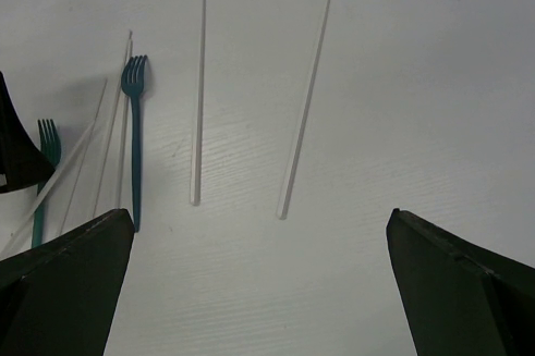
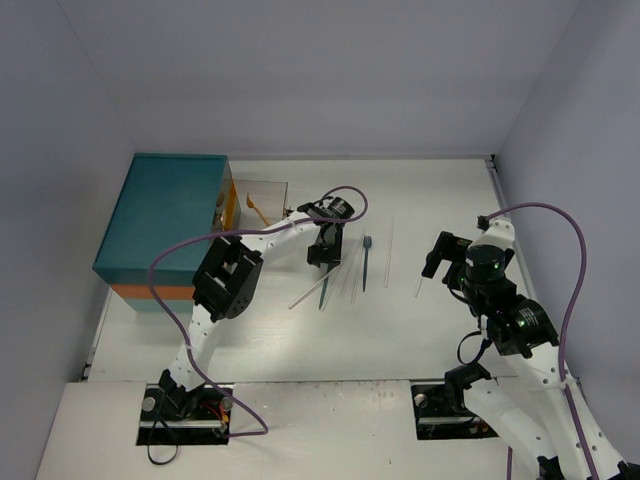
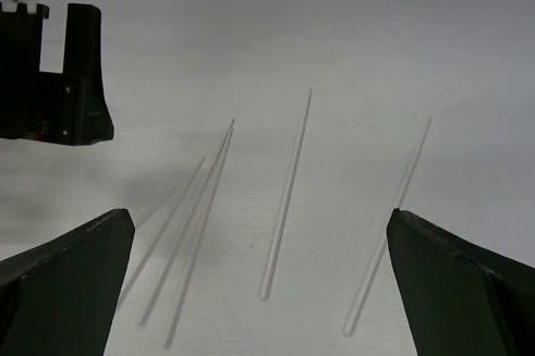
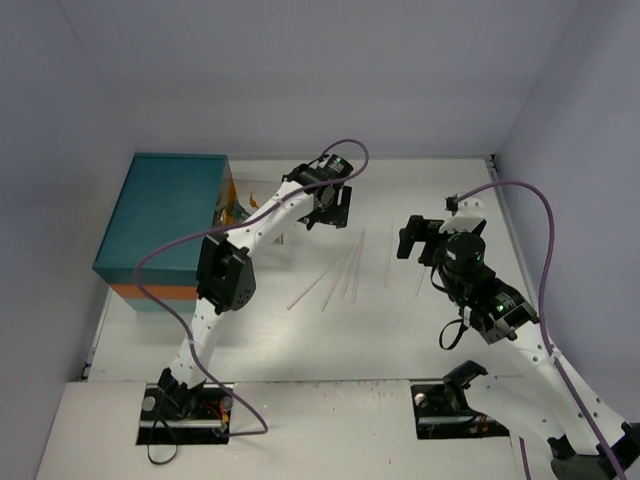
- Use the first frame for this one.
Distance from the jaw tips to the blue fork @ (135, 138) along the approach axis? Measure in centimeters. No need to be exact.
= 20
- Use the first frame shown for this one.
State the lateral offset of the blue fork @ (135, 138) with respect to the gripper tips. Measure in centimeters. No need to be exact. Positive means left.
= 12
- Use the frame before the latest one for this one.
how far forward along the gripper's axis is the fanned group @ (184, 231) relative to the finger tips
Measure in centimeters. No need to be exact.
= 15
